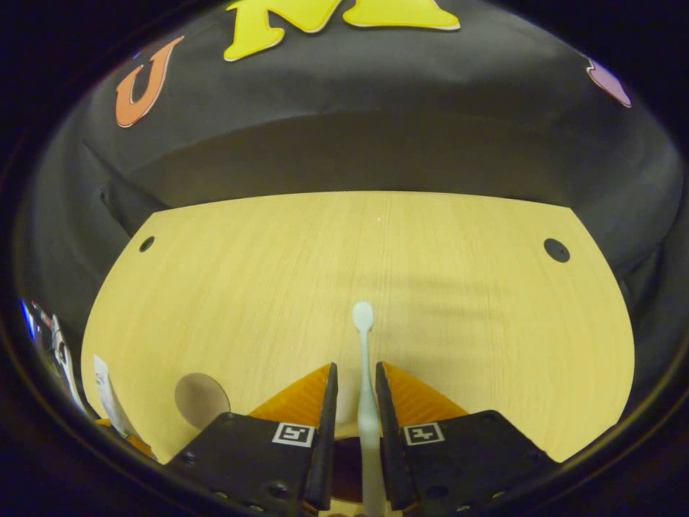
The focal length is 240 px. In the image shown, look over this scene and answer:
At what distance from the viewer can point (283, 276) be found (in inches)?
11.44

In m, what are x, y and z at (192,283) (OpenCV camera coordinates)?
(-0.238, 0.041, 0.303)

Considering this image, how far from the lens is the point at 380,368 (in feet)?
0.443

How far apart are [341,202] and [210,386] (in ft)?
1.206

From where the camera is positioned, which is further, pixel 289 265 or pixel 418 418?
pixel 289 265

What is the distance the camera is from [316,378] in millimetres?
122

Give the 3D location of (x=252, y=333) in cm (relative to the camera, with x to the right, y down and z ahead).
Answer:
(-10.8, 9.7, 23.9)

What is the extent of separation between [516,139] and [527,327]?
30.2 cm

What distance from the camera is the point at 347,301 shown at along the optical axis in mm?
255

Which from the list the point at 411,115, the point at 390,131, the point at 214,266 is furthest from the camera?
the point at 214,266

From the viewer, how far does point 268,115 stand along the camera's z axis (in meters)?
0.276

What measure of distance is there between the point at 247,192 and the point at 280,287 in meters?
0.276

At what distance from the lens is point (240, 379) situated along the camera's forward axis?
0.660 ft

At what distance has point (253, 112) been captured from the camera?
27.2 centimetres

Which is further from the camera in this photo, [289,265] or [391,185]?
[391,185]

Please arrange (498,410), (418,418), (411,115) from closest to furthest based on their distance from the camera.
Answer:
1. (418,418)
2. (498,410)
3. (411,115)

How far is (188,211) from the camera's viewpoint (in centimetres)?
46.3

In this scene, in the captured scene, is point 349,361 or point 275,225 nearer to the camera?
point 349,361

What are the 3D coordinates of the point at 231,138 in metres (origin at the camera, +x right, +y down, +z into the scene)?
(-0.200, -0.236, 0.315)

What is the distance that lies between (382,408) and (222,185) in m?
0.501

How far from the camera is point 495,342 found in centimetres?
19.1

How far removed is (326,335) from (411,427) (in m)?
0.174

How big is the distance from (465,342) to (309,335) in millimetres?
164
